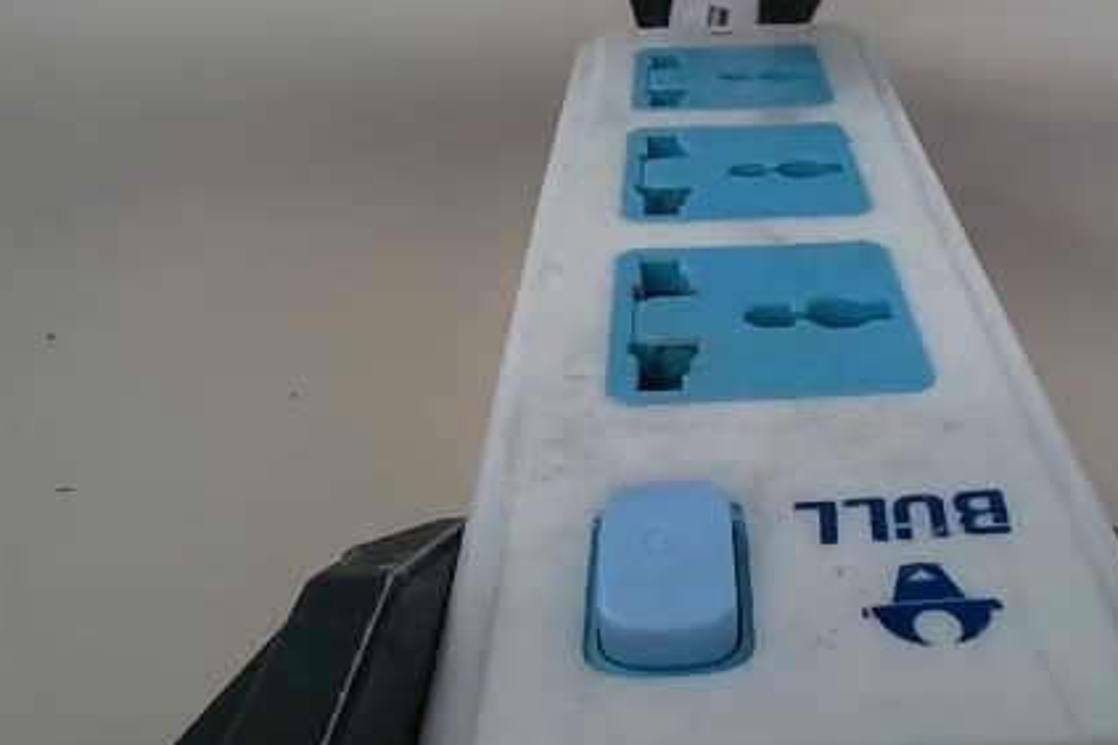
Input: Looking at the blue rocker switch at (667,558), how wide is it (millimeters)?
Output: 10 millimeters
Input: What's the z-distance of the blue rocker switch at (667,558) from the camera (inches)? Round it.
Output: 3 inches
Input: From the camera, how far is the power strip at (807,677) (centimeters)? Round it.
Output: 7 centimeters
